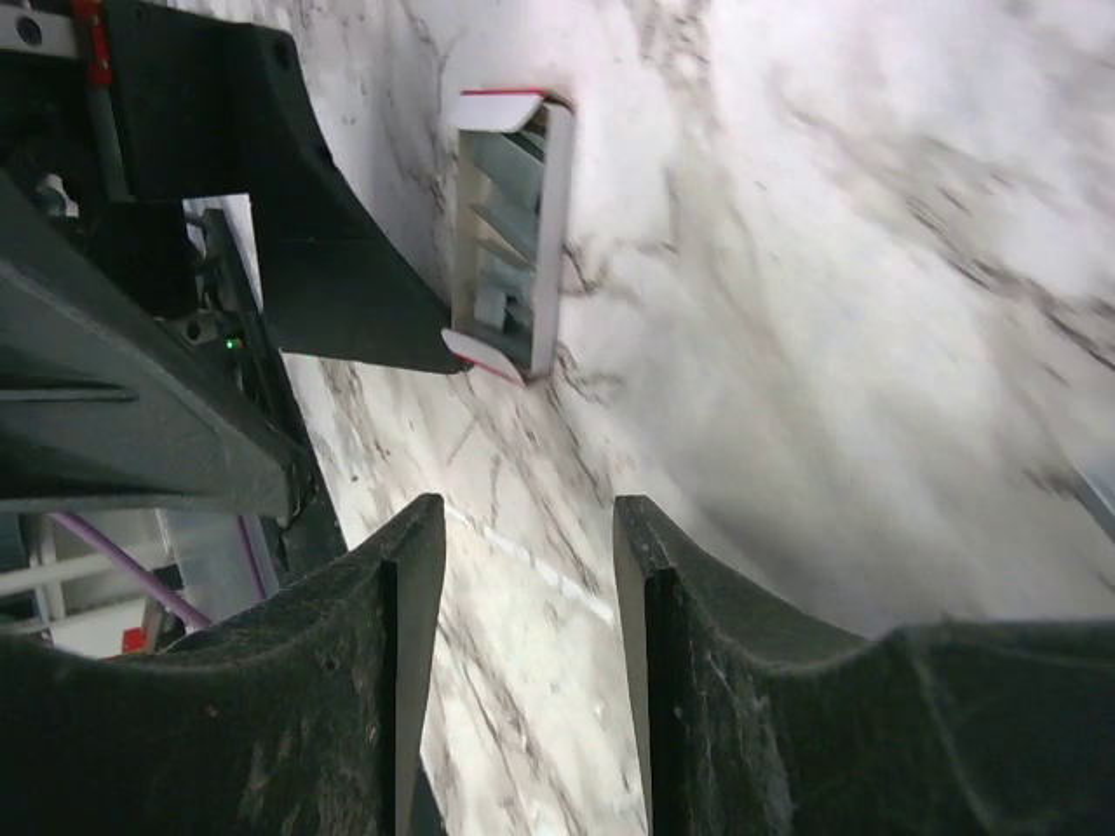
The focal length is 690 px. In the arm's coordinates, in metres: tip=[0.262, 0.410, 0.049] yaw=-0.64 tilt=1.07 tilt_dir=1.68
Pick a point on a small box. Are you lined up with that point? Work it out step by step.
Small box: at (516, 131)
Spot straight below the gripper: (637, 479)
Offset right in the image ~ -0.035 m
Offset up in the image ~ 0.086 m
Image right, in the arm's axes = (cos(yaw), sin(yaw)) = (cos(-0.64), sin(-0.64)) = (0.802, -0.597)
Image up, in the arm's axes = (-sin(yaw), cos(yaw)) = (0.597, 0.802)
Move = offset right * image right + offset up * image up = -0.035 * (0.802, -0.597) + 0.086 * (0.597, 0.802) = (0.023, 0.090) m
Target = tip + move = (0.262, 0.410) + (0.023, 0.090) = (0.285, 0.500) m
Length of the move = sqrt(0.023**2 + 0.090**2) = 0.093 m
Lined up (within 0.02 m)? 0.093 >= 0.02, so no
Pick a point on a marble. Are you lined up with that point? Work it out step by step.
Marble: at (838, 286)
Spot straight below the gripper: (637, 479)
Offset right in the image ~ 0.050 m
Offset up in the image ~ 0.046 m
Image right, in the arm's axes = (cos(yaw), sin(yaw)) = (cos(-0.64), sin(-0.64)) = (0.802, -0.597)
Image up, in the arm's axes = (-sin(yaw), cos(yaw)) = (0.597, 0.802)
Move = offset right * image right + offset up * image up = 0.050 * (0.802, -0.597) + 0.046 * (0.597, 0.802) = (0.068, 0.007) m
Target = tip + move = (0.262, 0.410) + (0.068, 0.007) = (0.330, 0.417) m
Length of the move = sqrt(0.068**2 + 0.007**2) = 0.068 m
Lined up (within 0.02 m)? 0.068 >= 0.02, so no
